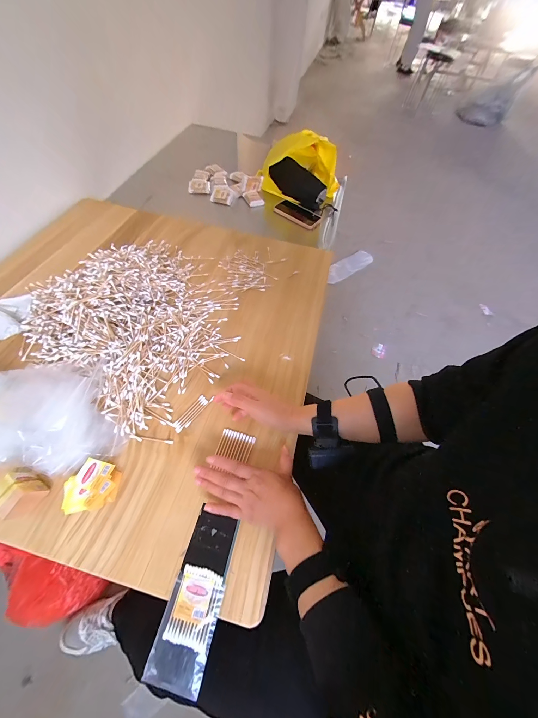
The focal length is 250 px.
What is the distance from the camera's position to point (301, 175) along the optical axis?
895 mm

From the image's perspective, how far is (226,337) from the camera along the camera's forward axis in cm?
53.4

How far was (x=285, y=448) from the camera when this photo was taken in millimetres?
406

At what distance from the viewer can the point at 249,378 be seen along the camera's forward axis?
489 mm

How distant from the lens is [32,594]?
1.913 feet

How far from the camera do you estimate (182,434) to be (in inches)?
16.65

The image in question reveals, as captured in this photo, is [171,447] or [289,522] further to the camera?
[171,447]

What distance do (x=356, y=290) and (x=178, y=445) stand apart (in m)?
1.334

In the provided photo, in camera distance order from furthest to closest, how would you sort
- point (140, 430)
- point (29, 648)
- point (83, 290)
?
point (29, 648) > point (83, 290) > point (140, 430)

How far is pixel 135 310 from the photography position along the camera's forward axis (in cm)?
51.4

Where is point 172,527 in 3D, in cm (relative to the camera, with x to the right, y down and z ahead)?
(-14.0, 24.4, 36.2)

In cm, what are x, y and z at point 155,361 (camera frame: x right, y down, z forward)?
(-21.1, 0.5, 46.2)

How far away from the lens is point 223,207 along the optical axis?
91.6cm

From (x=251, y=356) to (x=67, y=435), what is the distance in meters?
0.329

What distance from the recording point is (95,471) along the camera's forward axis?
369 mm

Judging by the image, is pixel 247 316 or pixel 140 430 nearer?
pixel 140 430

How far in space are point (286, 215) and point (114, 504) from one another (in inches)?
37.20

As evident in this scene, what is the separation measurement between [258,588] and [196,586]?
0.081 meters

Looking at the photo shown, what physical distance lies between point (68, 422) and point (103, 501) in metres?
0.135

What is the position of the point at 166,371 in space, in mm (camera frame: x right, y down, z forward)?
(-197, 24, 478)

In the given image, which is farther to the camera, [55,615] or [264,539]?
[55,615]

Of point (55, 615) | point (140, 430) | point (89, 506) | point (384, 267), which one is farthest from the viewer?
point (384, 267)

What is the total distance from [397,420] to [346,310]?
1.107 meters
